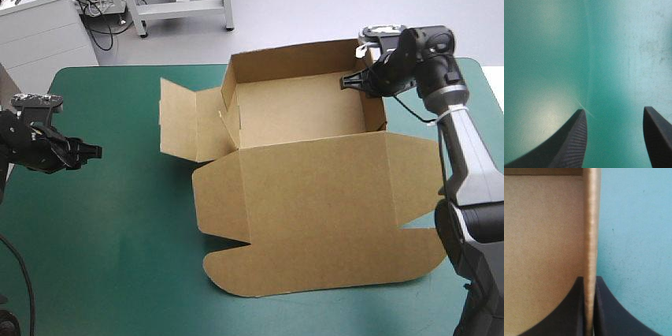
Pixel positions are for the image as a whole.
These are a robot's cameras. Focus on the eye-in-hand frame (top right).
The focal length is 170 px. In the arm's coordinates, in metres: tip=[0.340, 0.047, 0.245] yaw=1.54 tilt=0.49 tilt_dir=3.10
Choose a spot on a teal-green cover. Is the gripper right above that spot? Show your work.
Teal-green cover: pixel (617, 52)
Spot straight below the gripper: (613, 107)
Offset right in the image ~ 0.010 m
Offset up in the image ~ 0.096 m
Image right, in the arm's axes = (cos(yaw), sin(yaw)) = (cos(1.54), sin(1.54)) = (0.031, 1.000)
Image up, in the arm's axes = (-sin(yaw), cos(yaw)) = (-1.000, 0.031)
Move = offset right * image right + offset up * image up = 0.010 * (0.031, 1.000) + 0.096 * (-1.000, 0.031) = (-0.096, 0.013) m
New position = tip + move = (0.340, 0.047) + (-0.096, 0.013) = (0.244, 0.060) m
Distance to move = sqrt((-0.096)**2 + 0.013**2) = 0.097 m
Lined up (within 0.02 m)? 0.097 >= 0.02, so no
